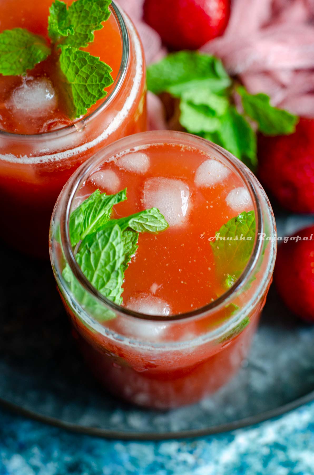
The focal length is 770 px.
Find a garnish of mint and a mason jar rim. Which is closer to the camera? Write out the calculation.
Garnish of mint: at (218, 103), depth ≈ 34.6 cm
Mason jar rim: at (150, 142), depth ≈ 28.4 cm
Depths: 28.4 < 34.6
Answer: mason jar rim
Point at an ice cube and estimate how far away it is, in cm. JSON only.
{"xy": [145, 325], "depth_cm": 24.8}
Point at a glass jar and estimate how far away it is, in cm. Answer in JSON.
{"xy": [172, 337], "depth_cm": 25.2}
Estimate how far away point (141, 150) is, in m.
0.283
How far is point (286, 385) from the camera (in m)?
0.337
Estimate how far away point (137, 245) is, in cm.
26.5
